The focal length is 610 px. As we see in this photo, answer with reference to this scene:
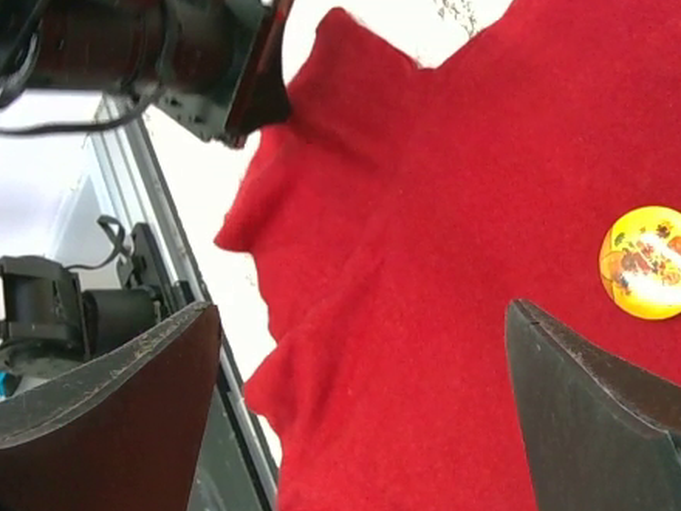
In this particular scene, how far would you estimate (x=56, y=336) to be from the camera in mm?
472

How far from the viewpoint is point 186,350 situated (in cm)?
12.8

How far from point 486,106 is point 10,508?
26.8 cm

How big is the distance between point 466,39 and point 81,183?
1.901ft

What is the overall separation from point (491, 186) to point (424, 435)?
13.4 cm

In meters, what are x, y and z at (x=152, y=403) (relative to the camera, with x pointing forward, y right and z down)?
(0.110, -0.033, 0.026)

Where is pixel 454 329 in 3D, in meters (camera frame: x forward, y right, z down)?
(0.308, 0.058, 0.037)

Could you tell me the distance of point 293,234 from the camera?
409 millimetres

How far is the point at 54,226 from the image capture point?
32.20 inches

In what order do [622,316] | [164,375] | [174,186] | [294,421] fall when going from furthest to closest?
[174,186] > [294,421] > [622,316] > [164,375]

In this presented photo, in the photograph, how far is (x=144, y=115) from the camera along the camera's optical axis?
62.0 cm

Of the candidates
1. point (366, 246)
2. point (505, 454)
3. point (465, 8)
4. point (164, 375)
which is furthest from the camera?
point (366, 246)

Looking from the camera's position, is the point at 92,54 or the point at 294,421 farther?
the point at 294,421

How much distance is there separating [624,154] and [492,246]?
7.6 cm

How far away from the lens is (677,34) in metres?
0.227

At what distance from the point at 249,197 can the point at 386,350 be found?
0.511ft

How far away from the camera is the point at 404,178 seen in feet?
1.096

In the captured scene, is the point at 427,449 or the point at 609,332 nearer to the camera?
the point at 609,332

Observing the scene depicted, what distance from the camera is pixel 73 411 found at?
3.40 inches

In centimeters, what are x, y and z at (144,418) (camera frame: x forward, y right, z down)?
(10.7, -3.3, 2.8)

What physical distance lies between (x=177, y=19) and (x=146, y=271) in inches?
13.46

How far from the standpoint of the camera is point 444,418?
311 mm

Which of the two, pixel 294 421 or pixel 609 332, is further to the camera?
pixel 294 421
